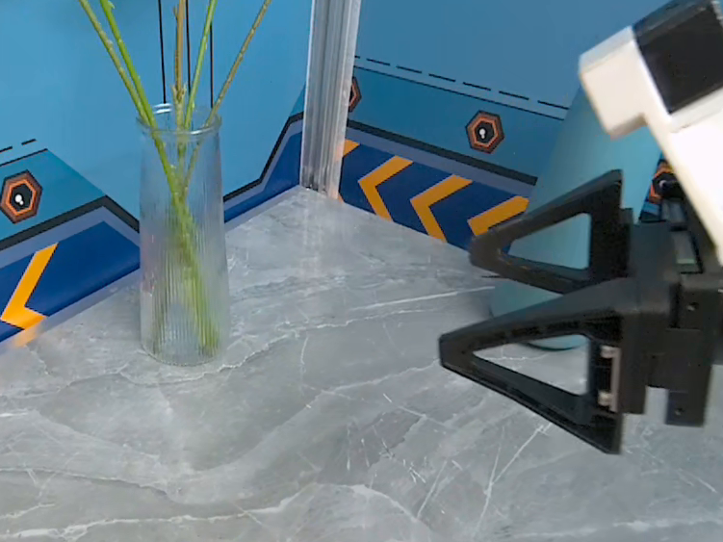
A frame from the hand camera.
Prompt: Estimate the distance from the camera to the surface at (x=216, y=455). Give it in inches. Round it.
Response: That's 19 in.

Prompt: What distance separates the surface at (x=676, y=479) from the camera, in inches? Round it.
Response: Estimated at 22 in.

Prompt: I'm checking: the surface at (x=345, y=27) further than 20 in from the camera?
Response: yes

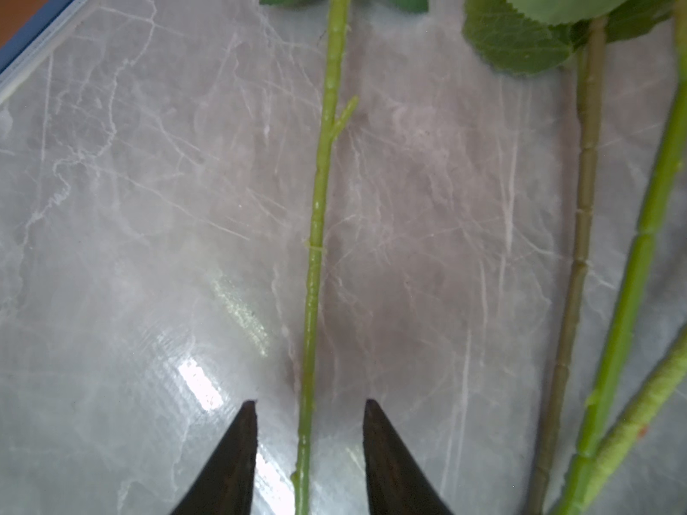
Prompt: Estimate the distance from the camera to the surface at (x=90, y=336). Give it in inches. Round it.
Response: That's 4 in.

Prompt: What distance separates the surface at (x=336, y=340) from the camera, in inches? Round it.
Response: Estimated at 5 in.

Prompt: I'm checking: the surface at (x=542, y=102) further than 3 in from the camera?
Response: yes

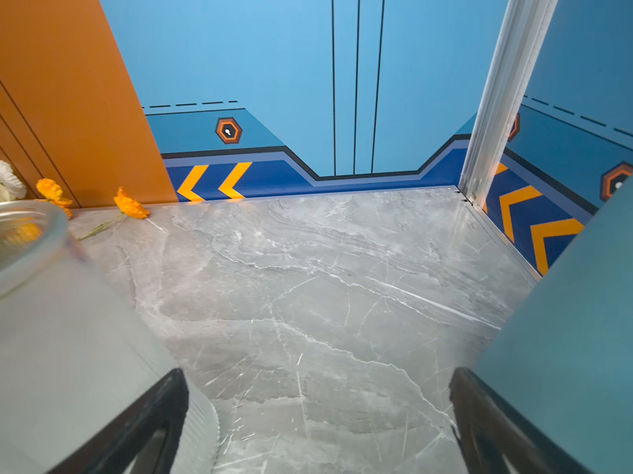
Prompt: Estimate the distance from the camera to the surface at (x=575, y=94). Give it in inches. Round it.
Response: That's 13 in.

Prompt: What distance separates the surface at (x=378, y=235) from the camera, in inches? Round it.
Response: Estimated at 16 in.

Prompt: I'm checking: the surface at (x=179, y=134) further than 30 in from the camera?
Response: no

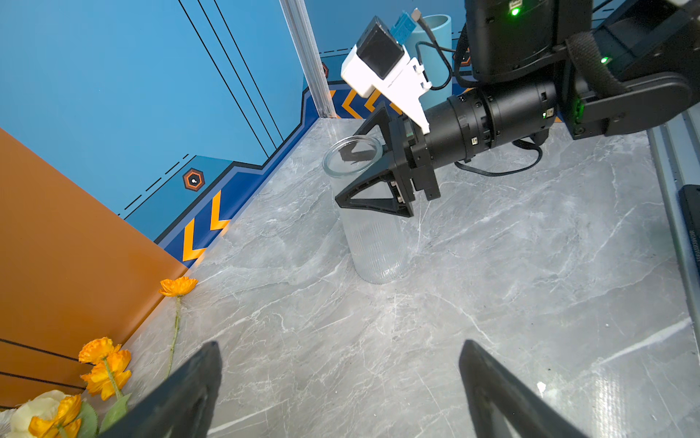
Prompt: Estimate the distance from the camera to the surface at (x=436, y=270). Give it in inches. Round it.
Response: That's 15 in.

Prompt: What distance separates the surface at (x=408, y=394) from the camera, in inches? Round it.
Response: Estimated at 11 in.

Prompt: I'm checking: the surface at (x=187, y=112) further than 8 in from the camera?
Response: yes

